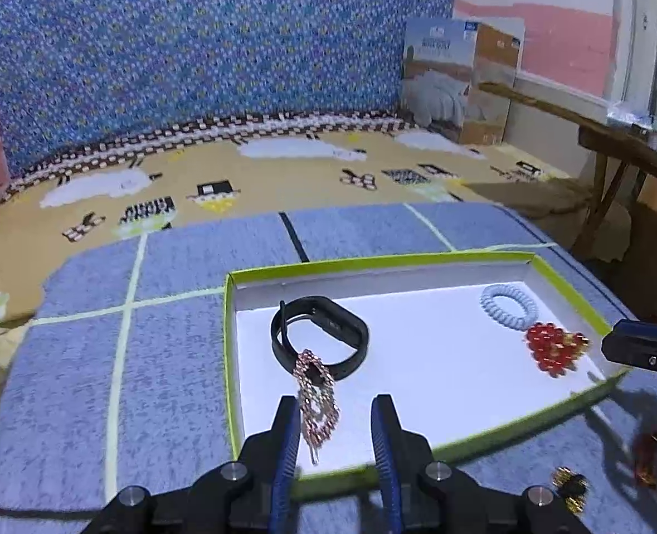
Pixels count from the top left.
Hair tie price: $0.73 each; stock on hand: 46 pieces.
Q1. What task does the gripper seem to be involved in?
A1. Sorting small accessories

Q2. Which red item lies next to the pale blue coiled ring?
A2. A cluster of red beads

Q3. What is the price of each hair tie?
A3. $0.73

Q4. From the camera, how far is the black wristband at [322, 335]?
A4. approx. 228 millimeters

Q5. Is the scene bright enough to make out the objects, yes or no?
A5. Yes

